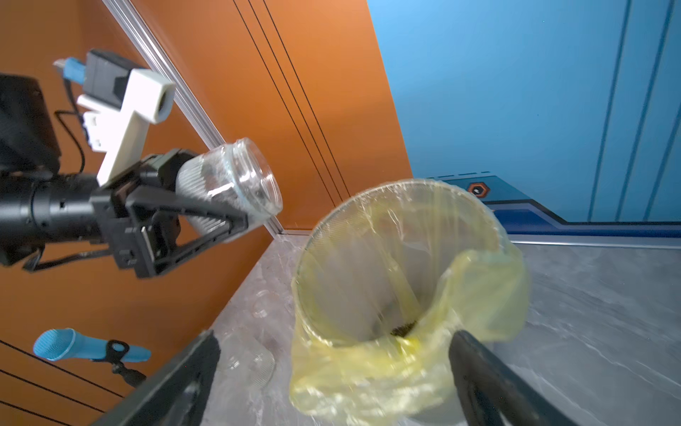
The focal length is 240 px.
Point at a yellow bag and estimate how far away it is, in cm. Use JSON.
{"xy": [412, 271], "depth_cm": 43.1}
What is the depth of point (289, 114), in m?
0.64
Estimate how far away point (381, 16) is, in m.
0.42
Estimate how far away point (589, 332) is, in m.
0.38
